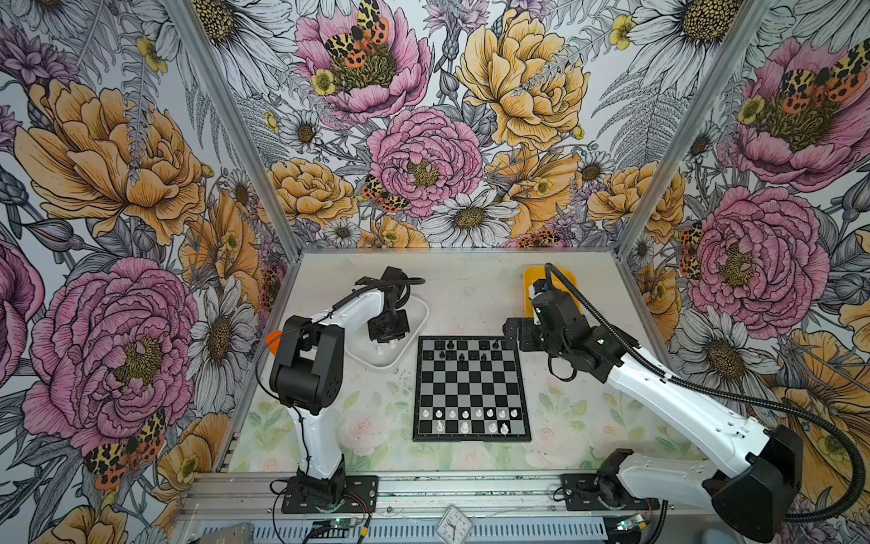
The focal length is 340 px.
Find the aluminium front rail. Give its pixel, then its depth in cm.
(514, 494), 76.6 cm
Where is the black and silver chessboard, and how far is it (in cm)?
(477, 393), 89.3 cm
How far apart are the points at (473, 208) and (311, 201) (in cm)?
53.3
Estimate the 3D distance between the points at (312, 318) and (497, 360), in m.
0.555
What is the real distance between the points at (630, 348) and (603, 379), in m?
0.063
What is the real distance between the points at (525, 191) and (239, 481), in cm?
108.8
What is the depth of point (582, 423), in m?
0.856
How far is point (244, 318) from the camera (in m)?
0.978
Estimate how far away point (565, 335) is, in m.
0.576
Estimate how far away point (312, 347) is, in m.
0.567
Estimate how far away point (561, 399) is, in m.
0.894
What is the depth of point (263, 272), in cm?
108.7
